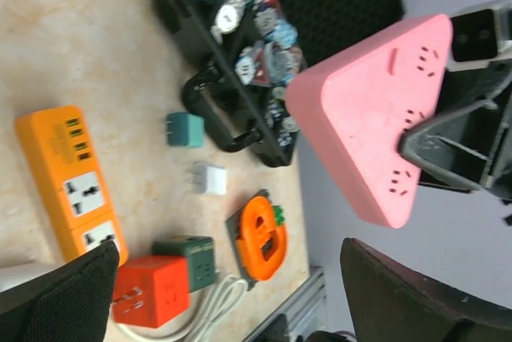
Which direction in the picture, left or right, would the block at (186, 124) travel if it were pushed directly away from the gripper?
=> Left
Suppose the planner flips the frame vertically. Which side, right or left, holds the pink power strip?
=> Right
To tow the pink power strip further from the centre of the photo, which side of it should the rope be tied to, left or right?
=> Right
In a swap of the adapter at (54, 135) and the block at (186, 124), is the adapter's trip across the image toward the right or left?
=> Right
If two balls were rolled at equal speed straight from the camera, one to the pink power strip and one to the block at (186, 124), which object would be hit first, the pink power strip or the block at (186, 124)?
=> The pink power strip
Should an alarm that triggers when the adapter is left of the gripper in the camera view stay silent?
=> No
